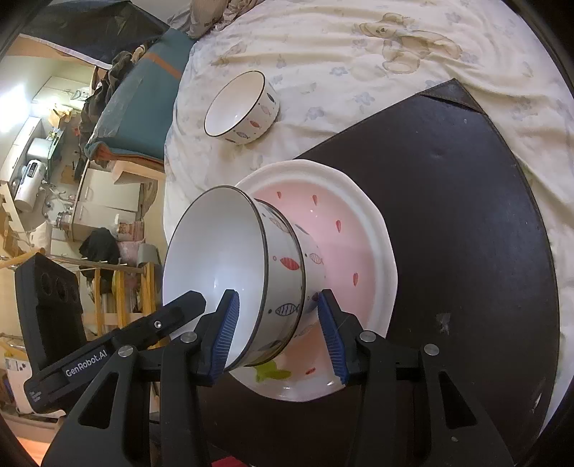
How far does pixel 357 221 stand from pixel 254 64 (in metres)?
0.37

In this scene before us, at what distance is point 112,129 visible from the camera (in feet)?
1.18

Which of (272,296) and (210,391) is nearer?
(272,296)

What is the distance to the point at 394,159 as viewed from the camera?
0.526ft

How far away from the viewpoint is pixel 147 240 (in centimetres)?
190.2

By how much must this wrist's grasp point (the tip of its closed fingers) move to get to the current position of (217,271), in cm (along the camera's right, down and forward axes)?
(-4.7, -1.2, 3.3)

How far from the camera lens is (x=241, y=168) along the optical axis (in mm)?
288

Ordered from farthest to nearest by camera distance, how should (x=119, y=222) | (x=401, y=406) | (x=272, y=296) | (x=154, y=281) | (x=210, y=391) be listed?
(x=119, y=222) → (x=154, y=281) → (x=210, y=391) → (x=401, y=406) → (x=272, y=296)

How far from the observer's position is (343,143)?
194 mm

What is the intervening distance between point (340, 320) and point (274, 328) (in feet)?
0.11

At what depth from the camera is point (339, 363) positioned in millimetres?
73

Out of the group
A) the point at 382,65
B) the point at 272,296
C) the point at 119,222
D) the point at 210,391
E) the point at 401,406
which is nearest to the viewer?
the point at 272,296

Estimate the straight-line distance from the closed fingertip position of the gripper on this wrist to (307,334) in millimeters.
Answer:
57

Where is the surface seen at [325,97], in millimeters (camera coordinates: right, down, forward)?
(56, -165, 215)

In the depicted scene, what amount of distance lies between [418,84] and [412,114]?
4.5 centimetres

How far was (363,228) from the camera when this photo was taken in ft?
0.44

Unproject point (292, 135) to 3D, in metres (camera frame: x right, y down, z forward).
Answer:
(0.016, -0.120, 0.237)

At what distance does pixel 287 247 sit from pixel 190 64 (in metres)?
0.89

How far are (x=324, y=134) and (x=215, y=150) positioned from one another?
20.6 centimetres

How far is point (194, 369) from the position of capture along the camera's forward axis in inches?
2.50

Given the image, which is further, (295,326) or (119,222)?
(119,222)

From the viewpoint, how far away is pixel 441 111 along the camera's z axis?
0.13 metres

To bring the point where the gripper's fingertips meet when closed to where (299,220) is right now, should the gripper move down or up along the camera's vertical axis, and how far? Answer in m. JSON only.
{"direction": "up", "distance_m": 0.053}

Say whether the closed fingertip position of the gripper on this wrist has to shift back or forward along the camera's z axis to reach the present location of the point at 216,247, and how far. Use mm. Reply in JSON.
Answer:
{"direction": "forward", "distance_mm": 32}

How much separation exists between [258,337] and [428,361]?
0.07m

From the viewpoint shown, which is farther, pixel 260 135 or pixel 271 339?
pixel 260 135

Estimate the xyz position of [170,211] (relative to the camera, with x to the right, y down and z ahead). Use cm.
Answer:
(-21.7, -5.6, 40.5)
